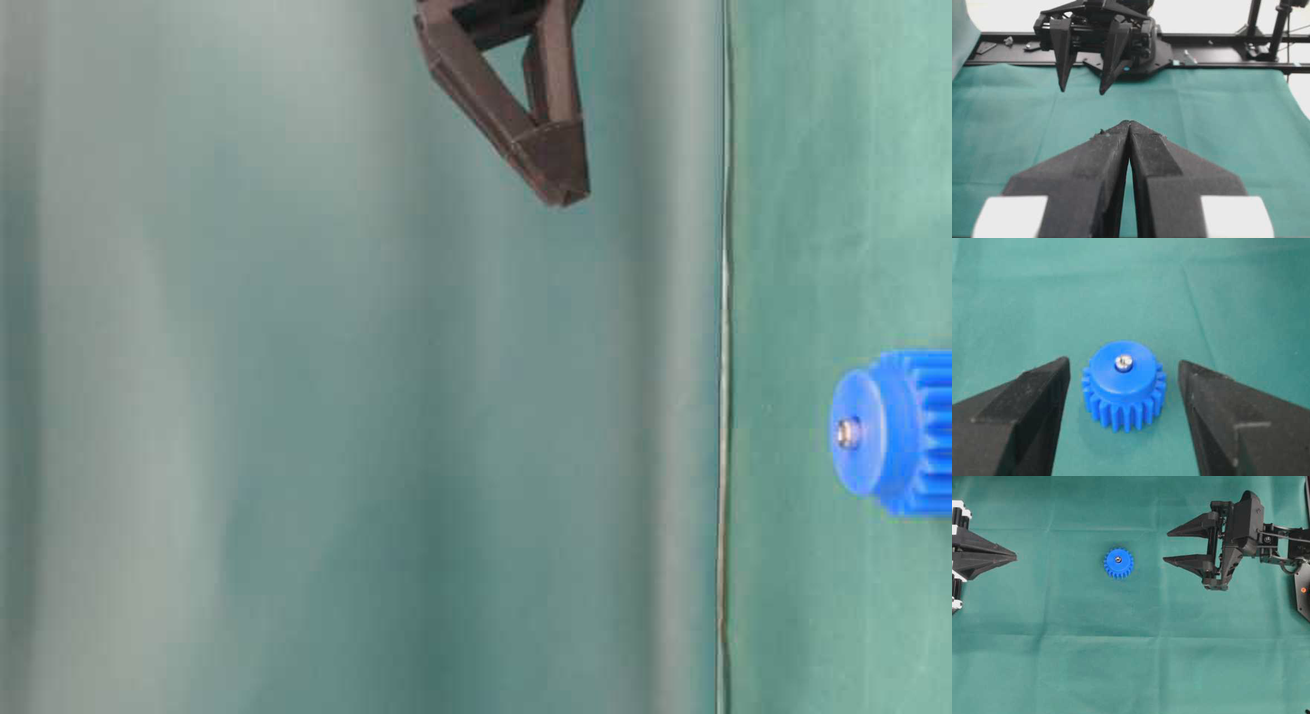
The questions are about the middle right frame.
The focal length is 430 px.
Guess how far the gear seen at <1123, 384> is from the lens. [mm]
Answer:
304 mm.
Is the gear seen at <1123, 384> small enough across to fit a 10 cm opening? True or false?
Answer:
True.
